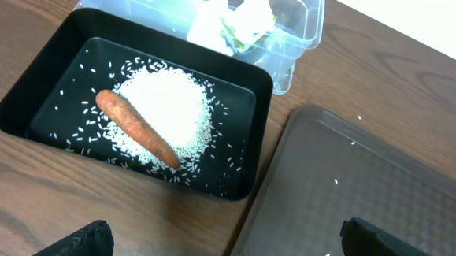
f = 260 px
(1) Is the orange carrot too wide for gripper fingers that max out at 6 cm?
Solution: no
(2) On the screen, to get to the orange carrot, which vertical direction does the black tray near (96,38) need to take?
Solution: down
